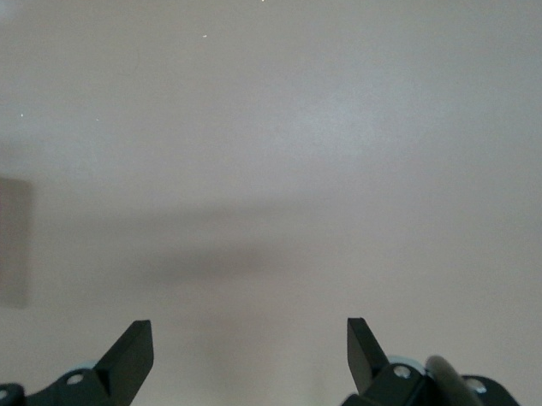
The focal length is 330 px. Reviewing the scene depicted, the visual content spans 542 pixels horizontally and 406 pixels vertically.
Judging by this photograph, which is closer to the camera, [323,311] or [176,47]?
[176,47]

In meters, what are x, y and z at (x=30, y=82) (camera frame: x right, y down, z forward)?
(-0.430, -0.216, 0.589)

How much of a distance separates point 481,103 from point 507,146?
0.282ft

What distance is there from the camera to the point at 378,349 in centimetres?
12.0

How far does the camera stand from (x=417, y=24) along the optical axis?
54.2 centimetres

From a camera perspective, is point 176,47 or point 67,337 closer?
point 176,47

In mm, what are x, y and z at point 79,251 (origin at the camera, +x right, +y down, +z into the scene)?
(-364, 93, 624)

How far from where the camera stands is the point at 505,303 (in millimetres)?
593

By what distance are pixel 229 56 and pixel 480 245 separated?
1.806 feet

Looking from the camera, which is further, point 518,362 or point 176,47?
point 518,362

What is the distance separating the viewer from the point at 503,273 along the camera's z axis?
58.7 centimetres

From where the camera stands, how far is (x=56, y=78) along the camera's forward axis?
0.585 m

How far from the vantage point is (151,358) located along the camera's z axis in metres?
0.149

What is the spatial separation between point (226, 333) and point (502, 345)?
20.15 inches

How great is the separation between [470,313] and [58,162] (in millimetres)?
804

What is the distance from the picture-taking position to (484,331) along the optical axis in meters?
0.601

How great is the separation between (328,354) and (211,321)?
0.230 m

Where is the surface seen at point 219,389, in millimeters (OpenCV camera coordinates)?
(-101, 366, 643)

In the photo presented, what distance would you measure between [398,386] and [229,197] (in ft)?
1.691

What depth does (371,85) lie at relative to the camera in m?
0.558

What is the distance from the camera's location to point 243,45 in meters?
0.561
